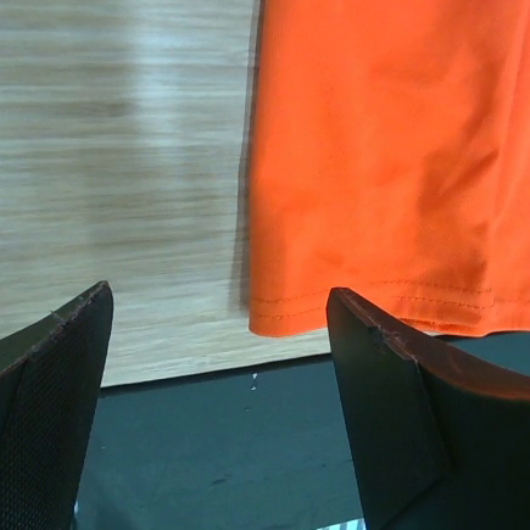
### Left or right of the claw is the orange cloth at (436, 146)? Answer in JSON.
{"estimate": "right"}

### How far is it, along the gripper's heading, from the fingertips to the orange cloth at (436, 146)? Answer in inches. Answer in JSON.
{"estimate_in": 2.9}

